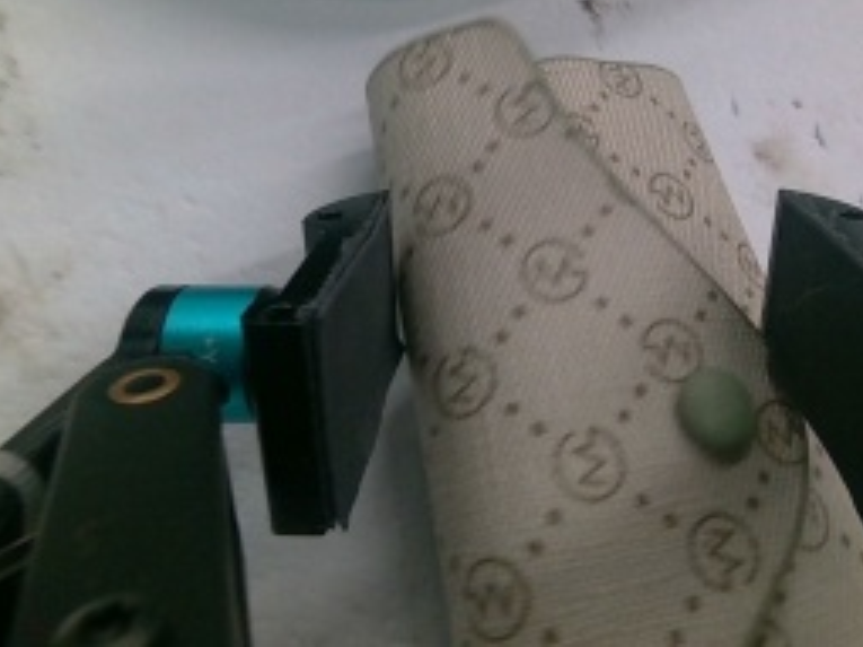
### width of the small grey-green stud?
10 mm

